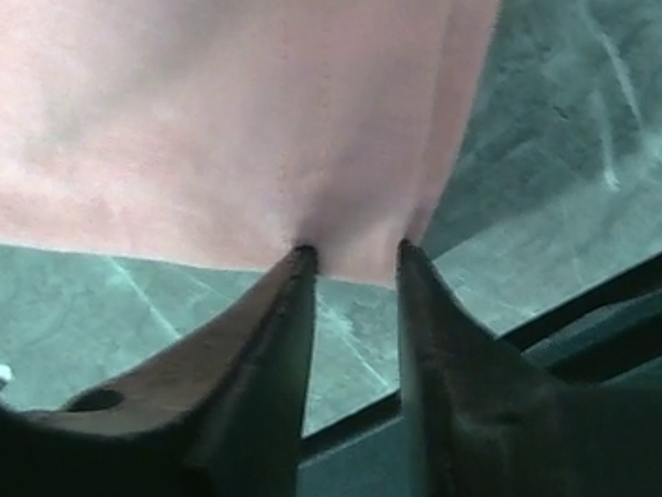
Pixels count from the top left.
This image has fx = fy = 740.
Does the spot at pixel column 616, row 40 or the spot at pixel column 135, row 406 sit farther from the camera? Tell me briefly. The spot at pixel column 616, row 40.
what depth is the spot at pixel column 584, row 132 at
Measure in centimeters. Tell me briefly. Estimated at 12.9 cm.
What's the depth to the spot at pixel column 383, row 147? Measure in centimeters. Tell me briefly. I'd say 12.9 cm.
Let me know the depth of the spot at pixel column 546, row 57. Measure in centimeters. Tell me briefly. Looks like 11.7 cm.
